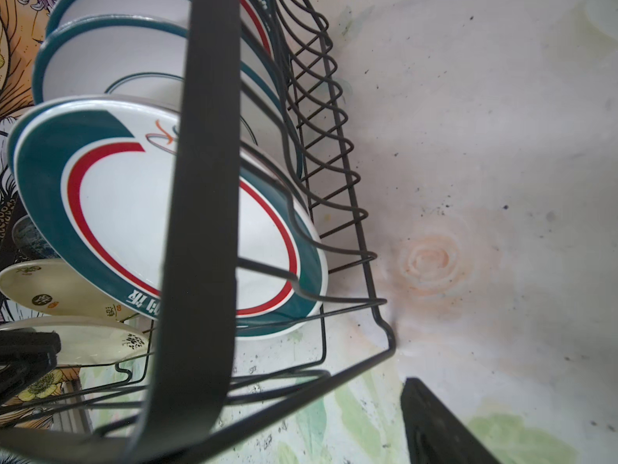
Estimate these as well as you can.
Q1. With 12 o'clock as straight ahead, which is closer to the direction of the teal-banded plate at pixel [90, 149] for a viewer at the camera looking where it looks: 3 o'clock or 9 o'clock?
A1. 9 o'clock.

Q2. From which side should air be blown at the rack at pixel [191, 388] to move it toward the photo's middle, left or right?
A2. Left.

Q3. To turn away from the teal-banded plate at pixel [90, 149], should the wrist camera pan right or left?
A3. Right.

